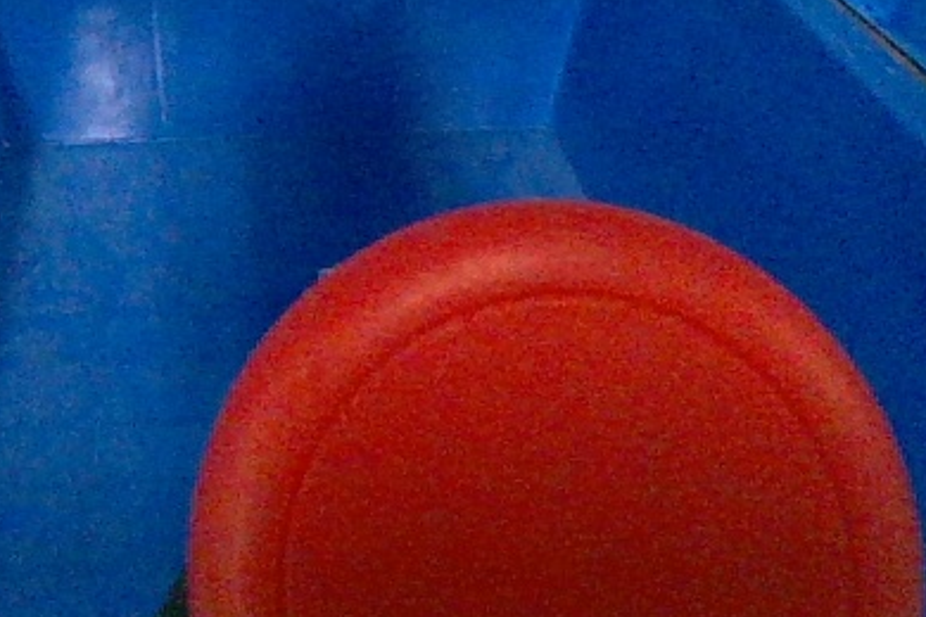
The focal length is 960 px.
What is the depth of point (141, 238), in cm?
47.4
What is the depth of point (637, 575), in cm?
6.1
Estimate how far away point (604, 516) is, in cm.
6.1
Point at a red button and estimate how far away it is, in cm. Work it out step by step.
Pixel: (559, 506)
Edge pixels: (195, 488), (910, 488)
Span in pixels = 910 - 195 = 715 px
Physical span ≈ 4.8 cm
Distance = focal length * physical span / span in pixels = 960 * 4.8 / 715 = 6.4 cm
